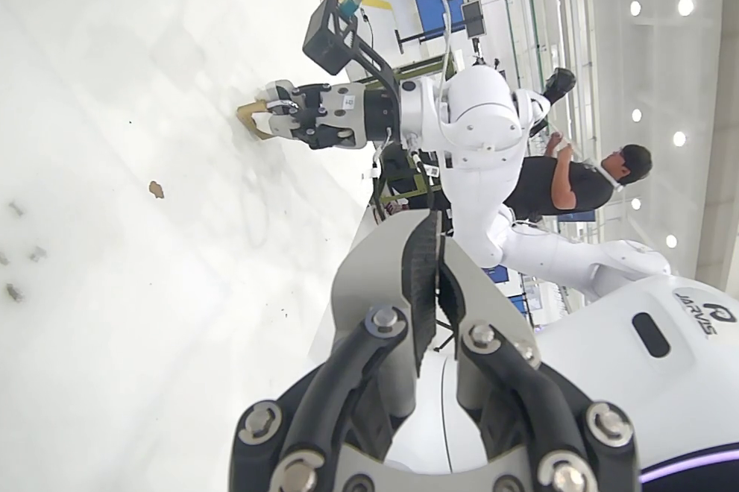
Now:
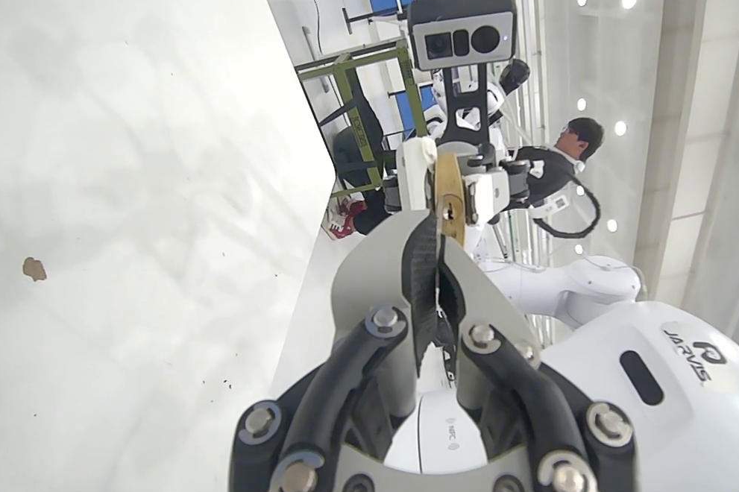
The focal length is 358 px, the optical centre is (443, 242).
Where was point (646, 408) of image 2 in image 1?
[653, 360]
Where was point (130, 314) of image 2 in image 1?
[218, 235]
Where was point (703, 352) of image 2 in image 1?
[713, 311]
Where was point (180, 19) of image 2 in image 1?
[260, 27]
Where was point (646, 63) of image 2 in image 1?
[705, 70]
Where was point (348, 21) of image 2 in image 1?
[400, 41]
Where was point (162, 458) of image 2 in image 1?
[232, 346]
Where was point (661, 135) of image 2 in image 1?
[723, 143]
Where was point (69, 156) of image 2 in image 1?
[183, 116]
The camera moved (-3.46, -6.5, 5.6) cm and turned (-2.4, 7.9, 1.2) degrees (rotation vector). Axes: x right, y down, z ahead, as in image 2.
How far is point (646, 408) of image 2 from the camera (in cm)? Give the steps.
In image 1: (653, 360)
Lens distortion: too large to triangulate
Depth ≈ 36.0 cm
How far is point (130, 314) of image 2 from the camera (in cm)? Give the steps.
In image 1: (218, 235)
Lens distortion: too large to triangulate
Depth ≈ 23.7 cm
